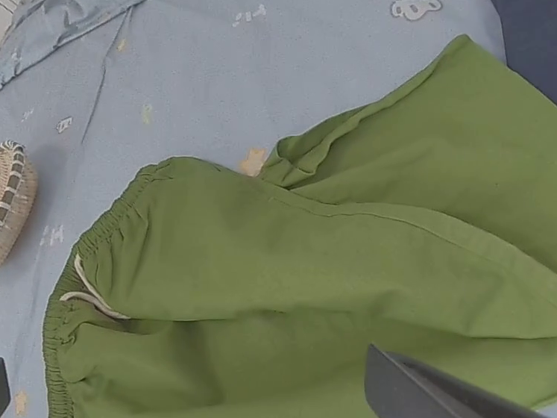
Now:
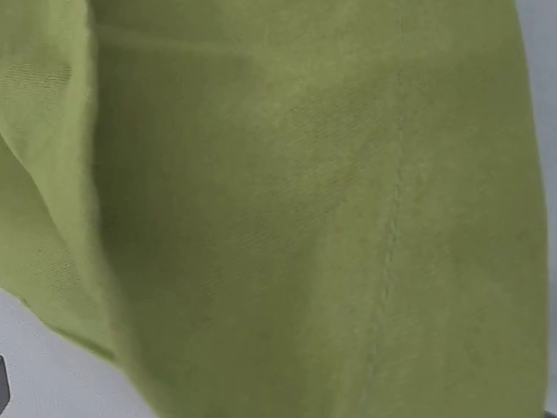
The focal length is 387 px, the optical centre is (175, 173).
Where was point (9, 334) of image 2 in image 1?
out of view
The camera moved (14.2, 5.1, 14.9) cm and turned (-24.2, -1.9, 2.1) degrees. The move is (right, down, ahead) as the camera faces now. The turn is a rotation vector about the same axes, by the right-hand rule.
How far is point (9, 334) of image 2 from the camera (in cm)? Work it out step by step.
Same point in image 1: out of view, so can't triangulate
Depth ~ 17.7 cm
